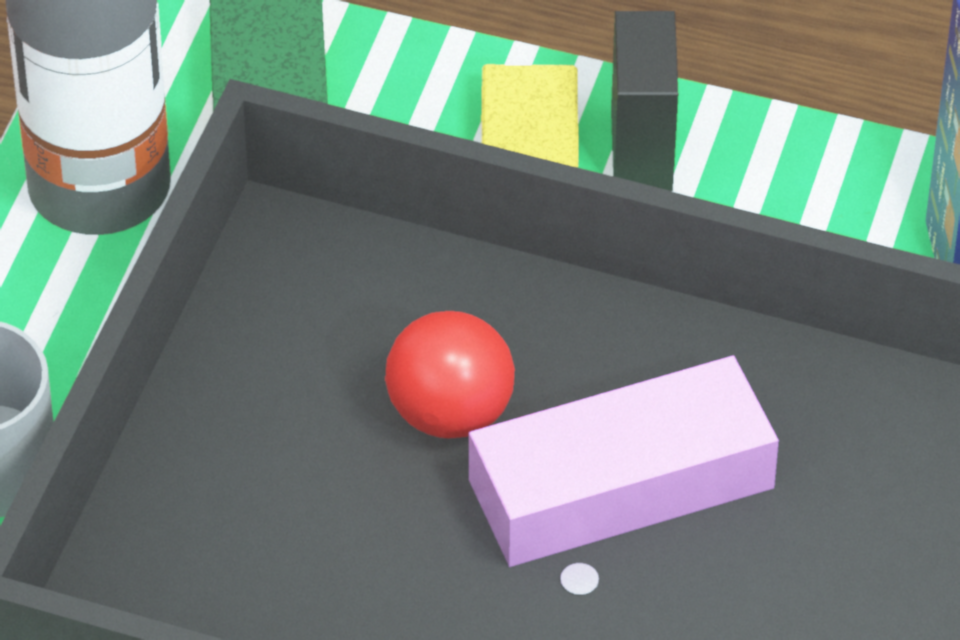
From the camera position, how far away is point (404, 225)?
2622 mm

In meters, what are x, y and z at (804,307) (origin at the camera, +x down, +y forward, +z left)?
(-0.007, 2.562, -0.192)

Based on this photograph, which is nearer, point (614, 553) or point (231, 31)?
point (614, 553)

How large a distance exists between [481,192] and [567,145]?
8.0 cm

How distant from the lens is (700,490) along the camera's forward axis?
247.0cm

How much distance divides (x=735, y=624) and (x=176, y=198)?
0.416 metres

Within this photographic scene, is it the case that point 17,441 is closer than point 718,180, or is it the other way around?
point 17,441

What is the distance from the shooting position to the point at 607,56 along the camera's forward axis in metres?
3.746

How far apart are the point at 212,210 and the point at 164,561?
0.783 ft

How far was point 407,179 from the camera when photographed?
2594 millimetres

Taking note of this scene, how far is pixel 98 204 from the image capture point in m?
2.599

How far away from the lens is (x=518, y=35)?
148.11 inches

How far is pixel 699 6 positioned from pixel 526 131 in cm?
116.6

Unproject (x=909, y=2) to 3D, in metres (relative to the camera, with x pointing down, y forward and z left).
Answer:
(-0.277, 3.789, -0.375)

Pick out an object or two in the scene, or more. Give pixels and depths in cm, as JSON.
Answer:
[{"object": "box", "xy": [644, 97], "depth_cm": 257.9}, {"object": "coin", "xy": [579, 579], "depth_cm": 245.1}]

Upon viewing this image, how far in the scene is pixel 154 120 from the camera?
2.576 m

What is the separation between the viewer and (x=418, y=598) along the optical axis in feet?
8.021
